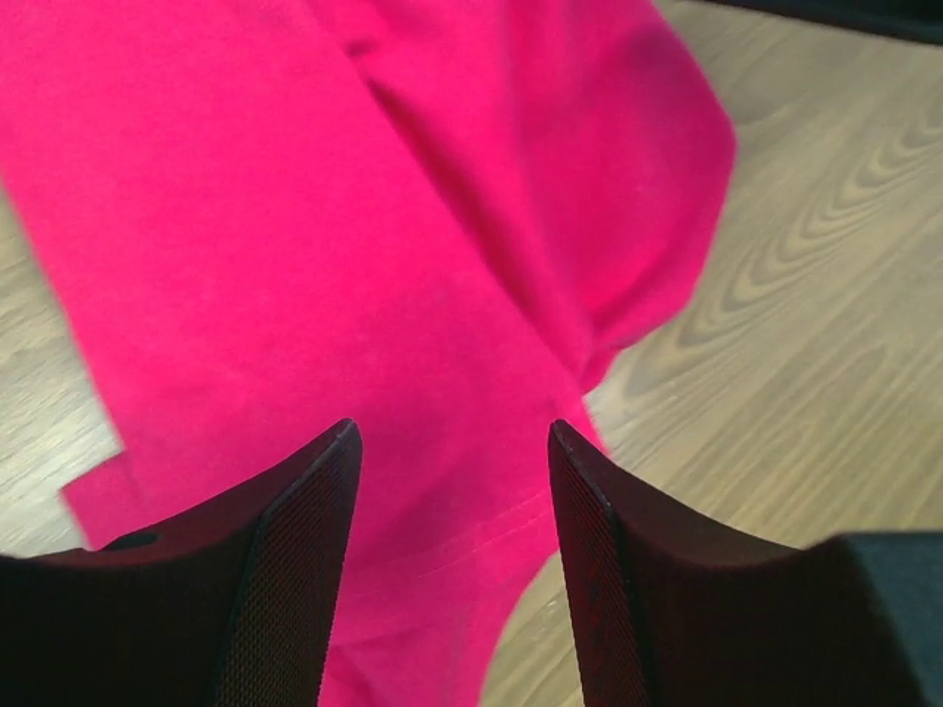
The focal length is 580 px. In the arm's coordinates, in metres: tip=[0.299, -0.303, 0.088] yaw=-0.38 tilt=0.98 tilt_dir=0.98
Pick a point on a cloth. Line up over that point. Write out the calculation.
Cloth: at (401, 217)
Where the gripper would land: (412, 426)
Gap right in the picture ≈ -0.005 m
Gap up in the picture ≈ 0.071 m
Picture right, in the arm's axes = (cos(yaw), sin(yaw)) = (cos(-0.38), sin(-0.38)) = (0.929, -0.371)
Picture up, in the arm's axes = (-sin(yaw), cos(yaw)) = (0.371, 0.929)
Move = gap right · picture right + gap up · picture up = -0.005 · (0.929, -0.371) + 0.071 · (0.371, 0.929) = (0.022, 0.068) m
New position = tip + move = (0.299, -0.303) + (0.022, 0.068) = (0.321, -0.235) m
Distance to move = √(0.022² + 0.068²) = 0.071 m
Lined up before moving (within 0.02 m)? 0.071 ≥ 0.02, so no
